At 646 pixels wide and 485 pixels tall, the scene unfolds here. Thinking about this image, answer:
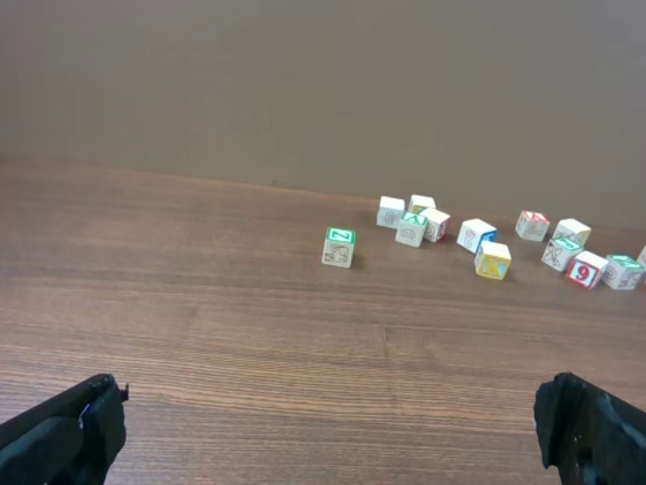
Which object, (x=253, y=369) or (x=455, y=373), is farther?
(x=455, y=373)

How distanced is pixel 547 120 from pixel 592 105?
6.1cm

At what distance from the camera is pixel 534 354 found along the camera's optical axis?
37.7 cm

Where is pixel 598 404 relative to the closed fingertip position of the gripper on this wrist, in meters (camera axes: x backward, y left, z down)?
(0.018, -0.048, -0.004)

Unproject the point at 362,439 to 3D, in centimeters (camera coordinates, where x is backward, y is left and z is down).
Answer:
(-28.3, -2.6, 12.8)

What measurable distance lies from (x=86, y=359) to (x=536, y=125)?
1.908 ft

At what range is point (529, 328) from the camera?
0.409 meters

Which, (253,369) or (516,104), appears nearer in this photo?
(253,369)

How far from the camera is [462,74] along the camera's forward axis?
550 millimetres

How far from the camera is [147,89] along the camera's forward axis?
56.8cm

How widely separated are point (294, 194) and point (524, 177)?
33.1cm

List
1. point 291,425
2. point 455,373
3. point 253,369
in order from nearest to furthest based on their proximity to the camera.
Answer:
point 291,425 → point 253,369 → point 455,373

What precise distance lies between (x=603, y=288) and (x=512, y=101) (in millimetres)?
262

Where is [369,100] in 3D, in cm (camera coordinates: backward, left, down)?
(-56.9, -6.1, -18.5)

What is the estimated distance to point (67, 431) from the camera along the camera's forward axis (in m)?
0.078

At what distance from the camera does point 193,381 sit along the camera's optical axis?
1.008 feet

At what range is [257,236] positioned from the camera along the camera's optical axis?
0.493m

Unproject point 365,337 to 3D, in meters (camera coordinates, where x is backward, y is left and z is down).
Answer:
(-0.368, -0.036, 0.080)

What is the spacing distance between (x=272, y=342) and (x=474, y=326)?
0.615ft

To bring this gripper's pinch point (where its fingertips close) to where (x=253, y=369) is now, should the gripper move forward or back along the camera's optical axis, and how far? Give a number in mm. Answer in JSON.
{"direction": "forward", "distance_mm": 229}

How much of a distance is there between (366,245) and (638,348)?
28.8 centimetres

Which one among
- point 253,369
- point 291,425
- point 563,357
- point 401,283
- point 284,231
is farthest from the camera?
point 284,231

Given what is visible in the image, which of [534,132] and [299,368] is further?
[534,132]

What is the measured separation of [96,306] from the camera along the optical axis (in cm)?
36.1

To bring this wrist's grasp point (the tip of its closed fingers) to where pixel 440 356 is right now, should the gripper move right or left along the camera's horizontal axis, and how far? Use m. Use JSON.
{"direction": "right", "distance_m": 0.096}

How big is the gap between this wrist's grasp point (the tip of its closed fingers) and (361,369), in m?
0.252

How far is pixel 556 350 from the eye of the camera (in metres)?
0.384
